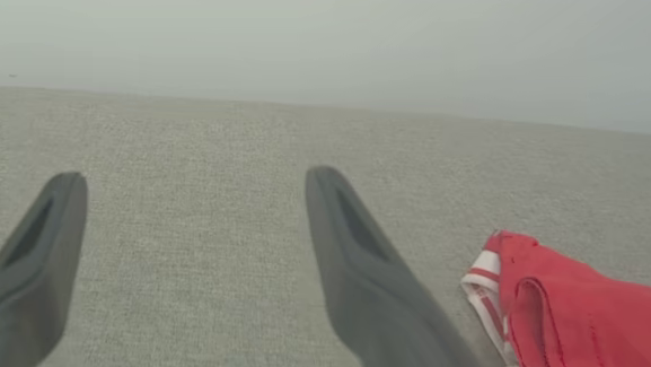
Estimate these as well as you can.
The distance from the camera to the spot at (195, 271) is 10.8 in.
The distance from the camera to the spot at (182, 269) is 10.8 in.
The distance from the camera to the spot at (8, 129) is 14.3 in.
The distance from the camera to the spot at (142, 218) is 11.8 in.
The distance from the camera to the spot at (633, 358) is 8.8 in.
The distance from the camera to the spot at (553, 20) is 24.2 in.
